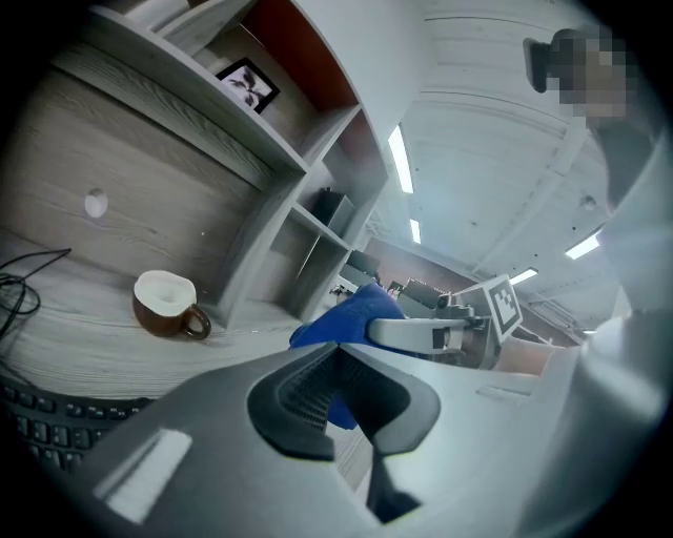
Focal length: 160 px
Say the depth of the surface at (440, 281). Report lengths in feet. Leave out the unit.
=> 14.0
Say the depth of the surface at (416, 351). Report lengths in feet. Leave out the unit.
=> 0.4
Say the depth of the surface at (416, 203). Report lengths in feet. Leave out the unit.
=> 10.1
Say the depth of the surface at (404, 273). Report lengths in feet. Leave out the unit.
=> 15.9
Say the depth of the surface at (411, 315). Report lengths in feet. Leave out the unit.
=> 7.0
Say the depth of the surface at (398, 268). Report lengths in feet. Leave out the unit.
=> 16.4
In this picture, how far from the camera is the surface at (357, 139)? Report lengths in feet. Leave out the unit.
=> 1.2
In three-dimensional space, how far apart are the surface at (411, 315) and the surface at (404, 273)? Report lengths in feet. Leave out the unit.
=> 9.7
